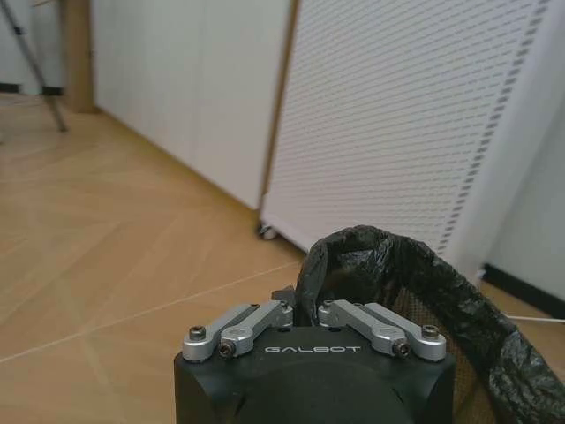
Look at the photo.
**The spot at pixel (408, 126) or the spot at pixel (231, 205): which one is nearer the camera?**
The spot at pixel (408, 126)

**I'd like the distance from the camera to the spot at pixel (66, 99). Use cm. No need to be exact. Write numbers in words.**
Two hundred eleven centimetres

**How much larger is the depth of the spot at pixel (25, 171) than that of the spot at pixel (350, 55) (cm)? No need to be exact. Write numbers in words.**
Forty-eight centimetres

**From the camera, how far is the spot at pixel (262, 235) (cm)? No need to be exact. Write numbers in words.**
One hundred seven centimetres

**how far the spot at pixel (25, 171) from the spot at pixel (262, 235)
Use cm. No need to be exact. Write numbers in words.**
Eighty-nine centimetres

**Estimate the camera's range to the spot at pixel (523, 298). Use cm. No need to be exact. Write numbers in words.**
One hundred centimetres

